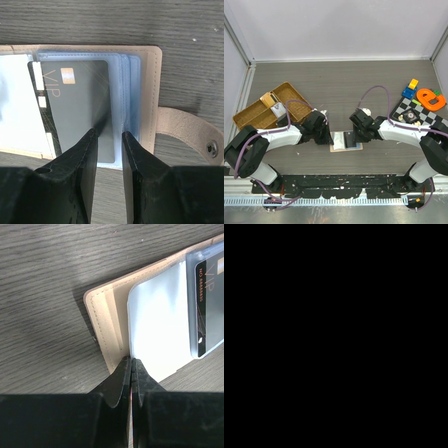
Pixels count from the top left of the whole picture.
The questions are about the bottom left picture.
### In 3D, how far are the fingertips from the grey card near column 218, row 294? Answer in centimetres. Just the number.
9.0

